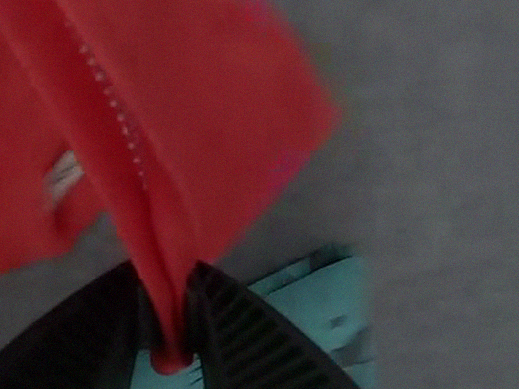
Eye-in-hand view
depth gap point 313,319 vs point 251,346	21.5 cm.
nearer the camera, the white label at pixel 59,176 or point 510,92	The white label at pixel 59,176.
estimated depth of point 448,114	36.3 cm.
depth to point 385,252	36.1 cm.
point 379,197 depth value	34.8 cm.
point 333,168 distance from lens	32.6 cm.
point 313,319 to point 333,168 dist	8.0 cm.
